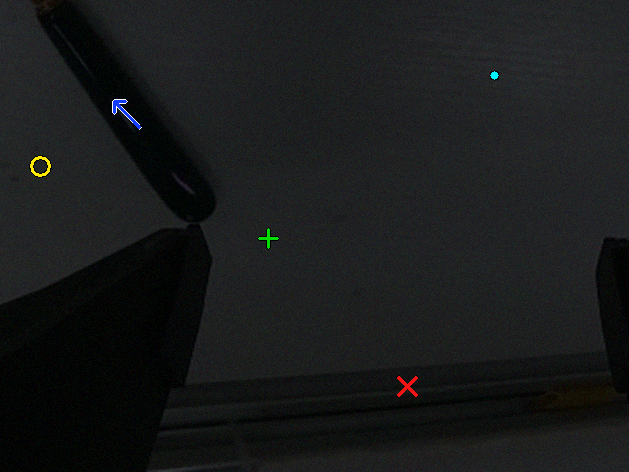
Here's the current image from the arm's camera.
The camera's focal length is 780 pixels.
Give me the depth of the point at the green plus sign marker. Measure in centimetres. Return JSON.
{"answer_cm": 28.2}
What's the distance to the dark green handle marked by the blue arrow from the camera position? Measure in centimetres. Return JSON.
{"answer_cm": 23.0}
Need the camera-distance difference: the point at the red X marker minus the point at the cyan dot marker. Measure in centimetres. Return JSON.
{"answer_cm": 9.5}
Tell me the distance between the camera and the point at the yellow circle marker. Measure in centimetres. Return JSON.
{"answer_cm": 25.0}
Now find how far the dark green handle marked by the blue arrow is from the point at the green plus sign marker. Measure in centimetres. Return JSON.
{"answer_cm": 7.7}
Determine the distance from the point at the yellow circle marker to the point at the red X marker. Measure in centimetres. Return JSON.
{"answer_cm": 18.2}
